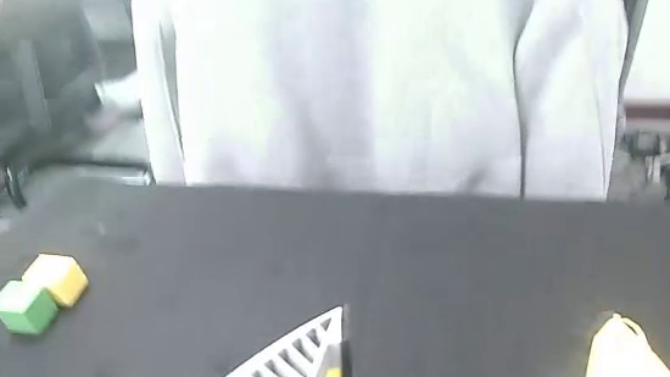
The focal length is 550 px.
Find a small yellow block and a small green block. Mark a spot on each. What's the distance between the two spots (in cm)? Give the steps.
Small yellow block: at (56, 278), depth ≈ 49.5 cm
Small green block: at (24, 306), depth ≈ 47.0 cm
Offset across the image ≈ 2.5 cm
Depth offset = 49.5 − 47.0 = 2.5 cm
Total distance = √(offset across the image² + depth offset²) = √(2.5² + 2.5²) = 3.5 cm
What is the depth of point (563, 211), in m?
0.55
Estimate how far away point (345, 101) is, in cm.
69.5
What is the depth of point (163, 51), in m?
0.68
